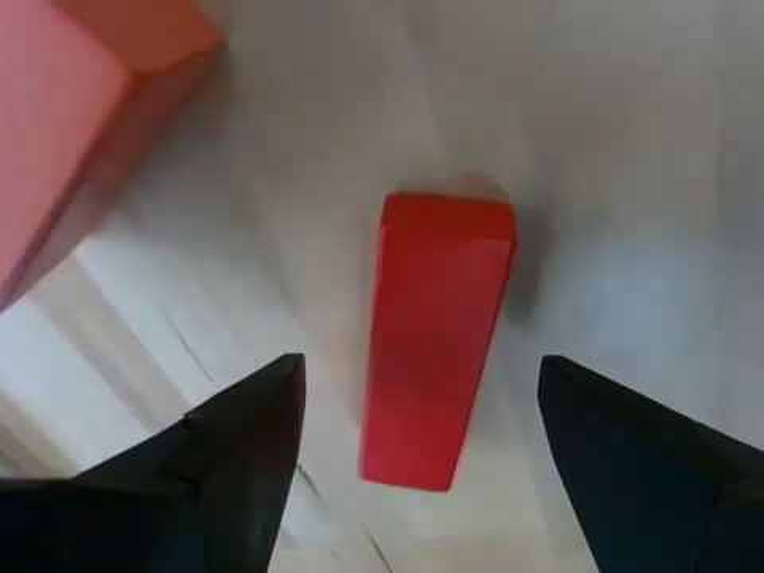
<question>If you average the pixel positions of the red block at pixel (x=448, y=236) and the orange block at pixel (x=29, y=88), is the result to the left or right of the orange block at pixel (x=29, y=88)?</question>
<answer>right</answer>
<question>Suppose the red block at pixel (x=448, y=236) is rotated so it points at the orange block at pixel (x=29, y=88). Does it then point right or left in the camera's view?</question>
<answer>left</answer>
